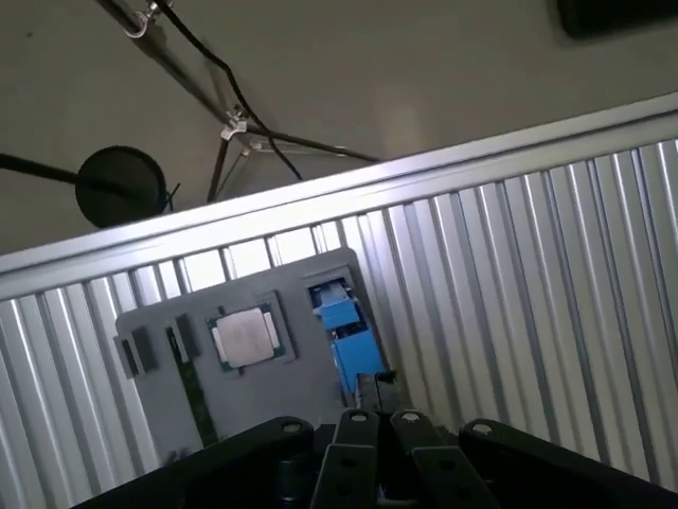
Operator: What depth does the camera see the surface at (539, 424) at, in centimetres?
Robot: 35.9 cm
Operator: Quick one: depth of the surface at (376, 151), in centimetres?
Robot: 113.6 cm
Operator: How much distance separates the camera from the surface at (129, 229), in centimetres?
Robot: 34.1 cm
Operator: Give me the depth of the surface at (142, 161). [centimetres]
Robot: 107.8 cm
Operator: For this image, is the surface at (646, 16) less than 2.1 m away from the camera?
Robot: yes
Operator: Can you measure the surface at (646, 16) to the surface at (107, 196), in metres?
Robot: 1.525 m
